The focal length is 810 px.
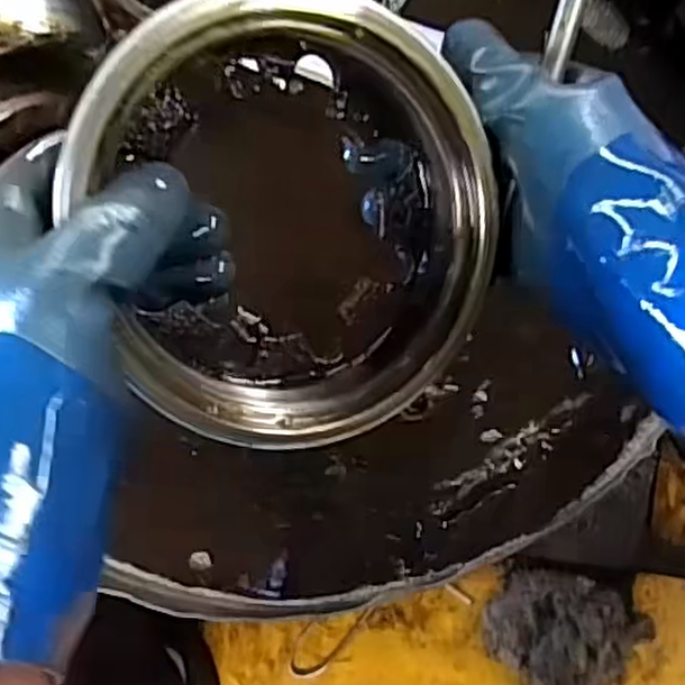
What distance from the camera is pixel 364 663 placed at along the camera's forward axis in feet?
2.571

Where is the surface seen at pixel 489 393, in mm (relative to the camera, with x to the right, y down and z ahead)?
(88, 33, 482)

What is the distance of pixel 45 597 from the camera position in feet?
0.843

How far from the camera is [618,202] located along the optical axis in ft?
0.951

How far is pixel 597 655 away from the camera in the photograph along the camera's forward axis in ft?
2.290

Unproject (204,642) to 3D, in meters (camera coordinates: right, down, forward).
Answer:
(-0.145, 0.317, 0.813)

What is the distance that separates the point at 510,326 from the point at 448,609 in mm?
412

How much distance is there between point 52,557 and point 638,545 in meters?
0.640

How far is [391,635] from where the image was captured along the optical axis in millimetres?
785

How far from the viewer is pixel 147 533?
507mm

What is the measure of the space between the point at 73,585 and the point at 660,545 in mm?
655

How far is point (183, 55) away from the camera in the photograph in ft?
0.994

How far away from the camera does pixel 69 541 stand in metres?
0.269

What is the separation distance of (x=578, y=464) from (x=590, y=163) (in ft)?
0.695

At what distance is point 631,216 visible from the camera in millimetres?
287

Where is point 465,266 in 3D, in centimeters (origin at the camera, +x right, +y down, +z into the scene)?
(5.2, -2.9, 34.8)

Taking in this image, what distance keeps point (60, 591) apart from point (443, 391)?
0.901 feet
